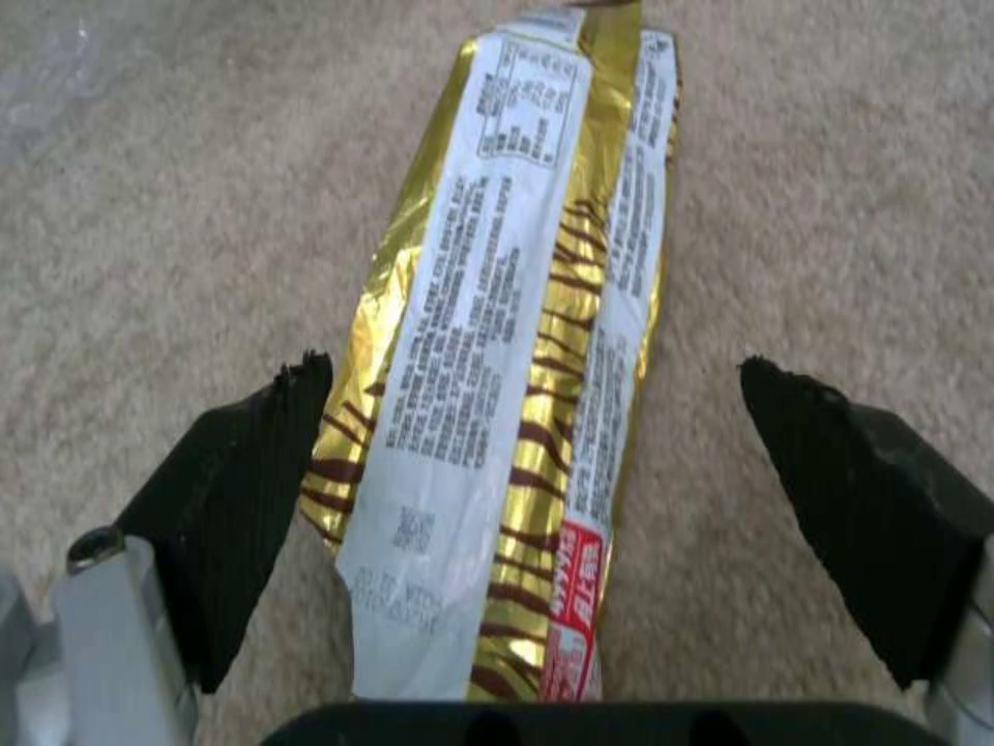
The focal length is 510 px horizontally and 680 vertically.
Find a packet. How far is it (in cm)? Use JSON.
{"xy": [443, 452], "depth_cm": 10.3}
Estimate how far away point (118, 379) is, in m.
0.144
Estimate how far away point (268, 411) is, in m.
0.094
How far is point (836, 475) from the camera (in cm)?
9.0
